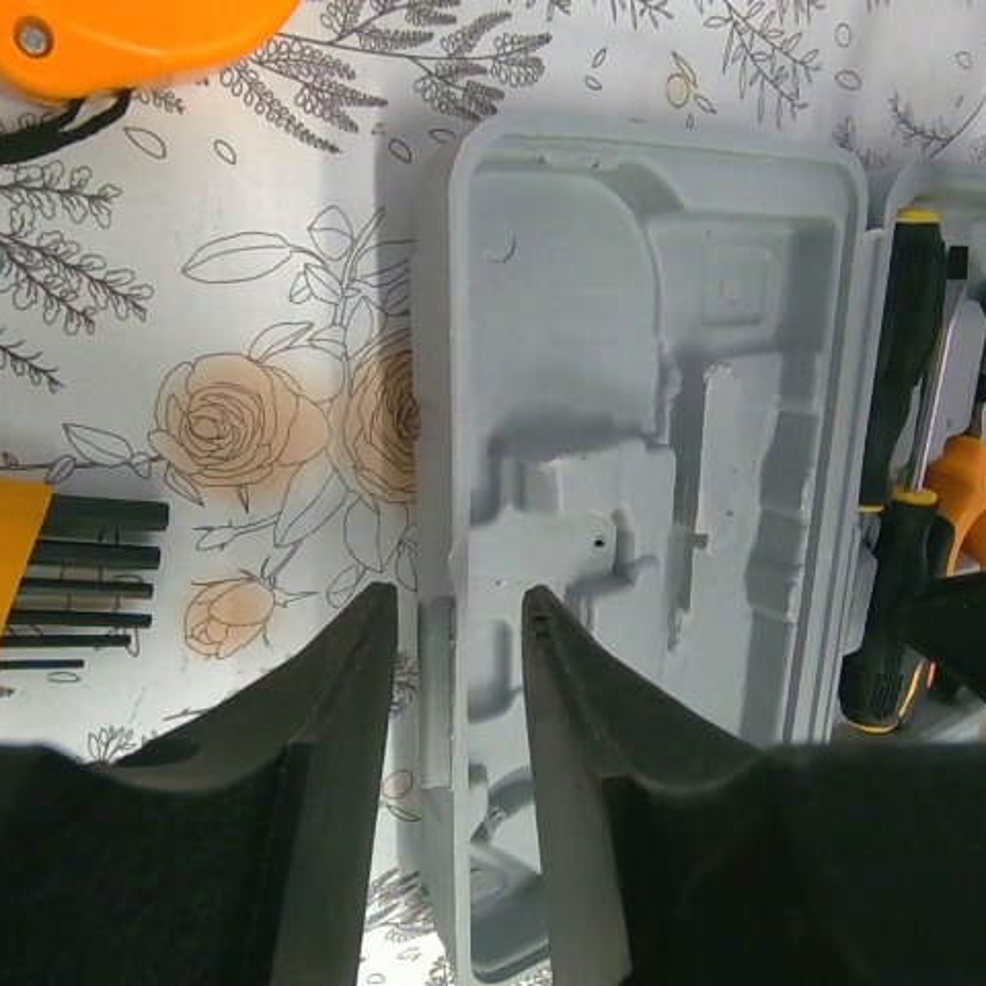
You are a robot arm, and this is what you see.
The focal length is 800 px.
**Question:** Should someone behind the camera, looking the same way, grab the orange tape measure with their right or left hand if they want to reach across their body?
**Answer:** right

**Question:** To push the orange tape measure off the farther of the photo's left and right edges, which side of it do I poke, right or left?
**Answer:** left

